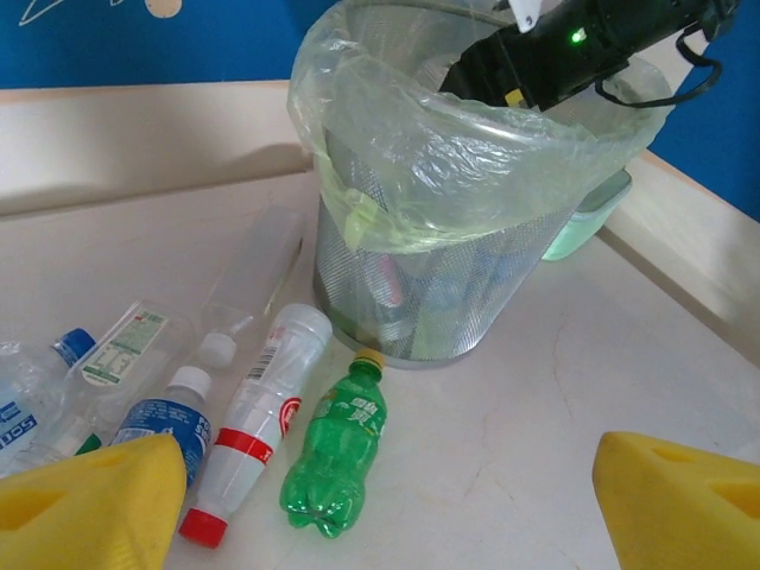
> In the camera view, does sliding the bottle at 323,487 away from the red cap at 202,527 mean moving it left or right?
right
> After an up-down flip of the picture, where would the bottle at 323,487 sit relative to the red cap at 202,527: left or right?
right
